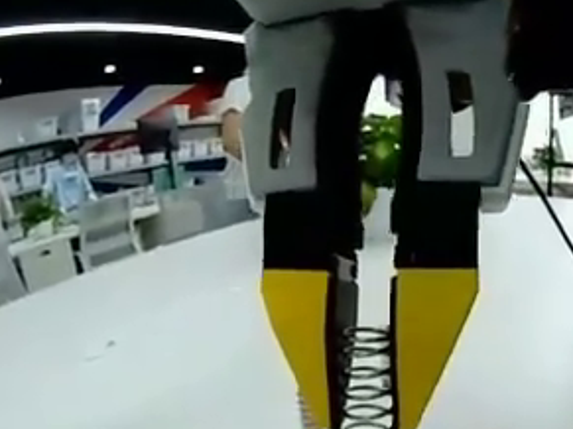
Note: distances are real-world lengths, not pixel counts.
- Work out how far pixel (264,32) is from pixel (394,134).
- 32.0 in.
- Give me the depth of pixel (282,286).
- 4.5 in.
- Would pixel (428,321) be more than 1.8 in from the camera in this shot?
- Yes.
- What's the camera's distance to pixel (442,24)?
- 4.3 in.
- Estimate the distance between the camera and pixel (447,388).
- 12.7 in.
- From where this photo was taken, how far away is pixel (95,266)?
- 115.4 in.
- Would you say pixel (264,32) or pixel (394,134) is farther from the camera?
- Pixel (394,134).
